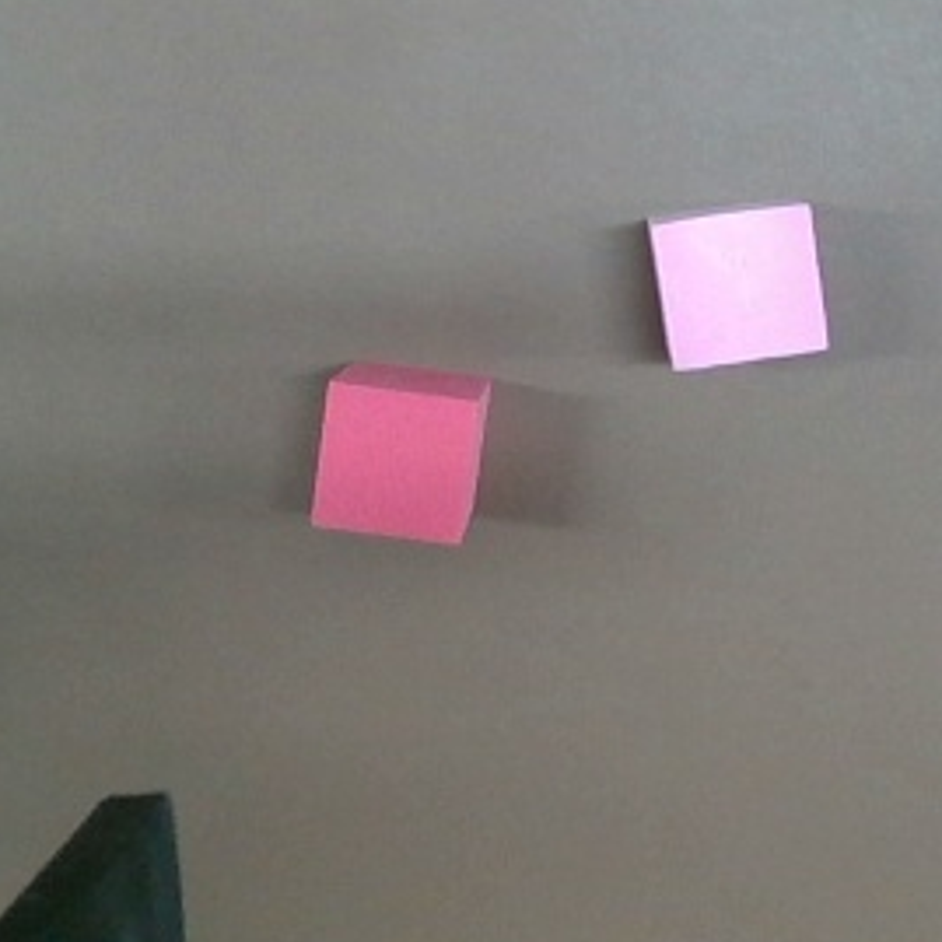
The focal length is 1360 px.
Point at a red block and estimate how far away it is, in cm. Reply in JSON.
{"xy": [404, 449], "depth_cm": 53.6}
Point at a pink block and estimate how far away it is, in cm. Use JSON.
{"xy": [737, 285], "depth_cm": 53.2}
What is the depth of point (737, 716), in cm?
61.8
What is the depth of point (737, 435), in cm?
60.1
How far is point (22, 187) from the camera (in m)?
0.579
